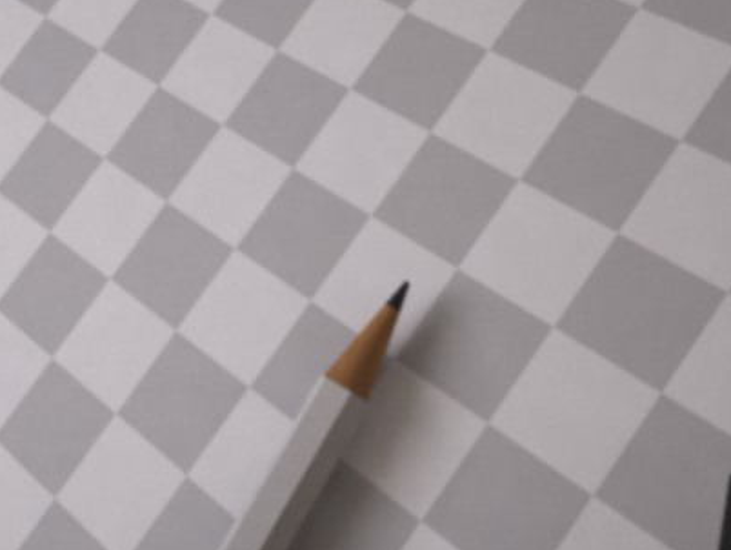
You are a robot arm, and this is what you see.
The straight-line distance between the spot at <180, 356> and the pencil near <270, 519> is 0.035 metres.
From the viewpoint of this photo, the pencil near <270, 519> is 0.123 metres away.
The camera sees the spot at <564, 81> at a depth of 0.141 metres.
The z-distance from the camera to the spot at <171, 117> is 0.159 metres.
